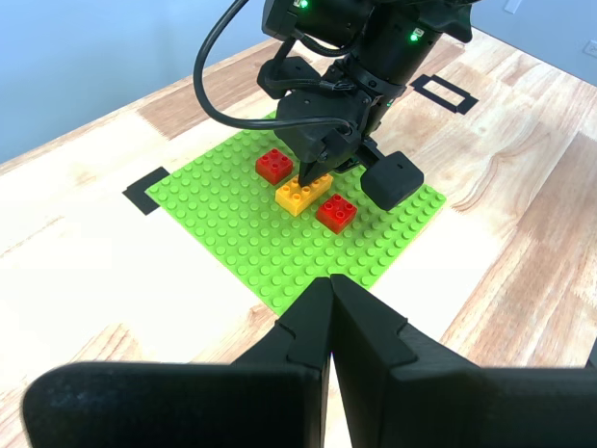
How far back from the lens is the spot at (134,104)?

50.8 cm

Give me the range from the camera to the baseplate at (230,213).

41.9 cm

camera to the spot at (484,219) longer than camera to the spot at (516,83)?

no

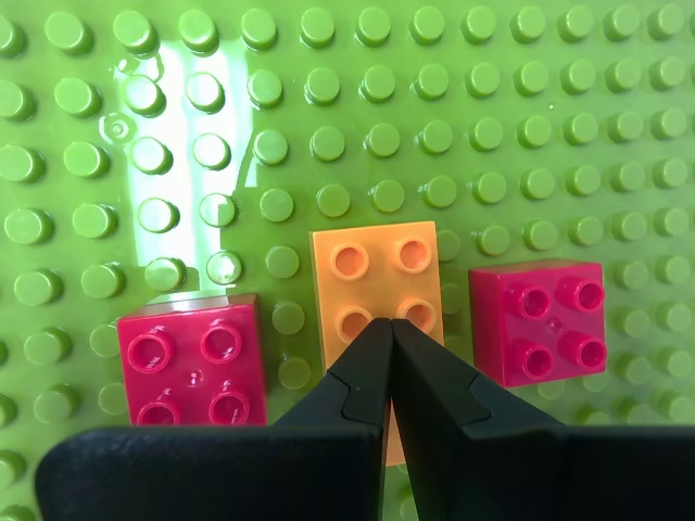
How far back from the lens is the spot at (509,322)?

10.8 cm

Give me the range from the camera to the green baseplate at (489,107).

11.9 cm

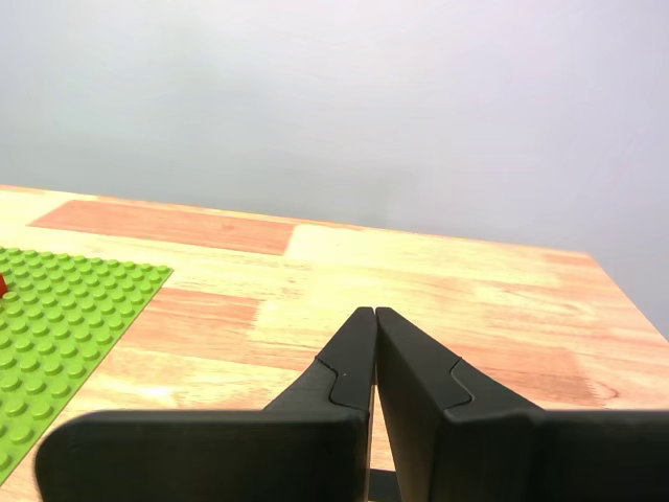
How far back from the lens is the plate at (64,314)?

32.7 cm

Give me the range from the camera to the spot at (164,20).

88.3 cm

